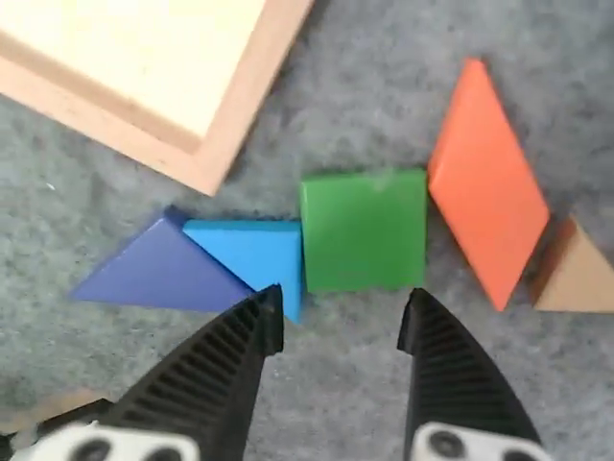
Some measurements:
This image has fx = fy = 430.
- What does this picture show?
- A black two-fingered gripper is above a grey surface with several colourful geometric blocks lying beside part of a shallow tray.
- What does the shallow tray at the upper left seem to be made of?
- It seems to be made of light-coloured wood.
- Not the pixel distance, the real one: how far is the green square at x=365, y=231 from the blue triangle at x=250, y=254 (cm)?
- Roughly 3.5 centimetres in a straight line.
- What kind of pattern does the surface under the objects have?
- It has a mottled grey pattern with lighter and darker patches.
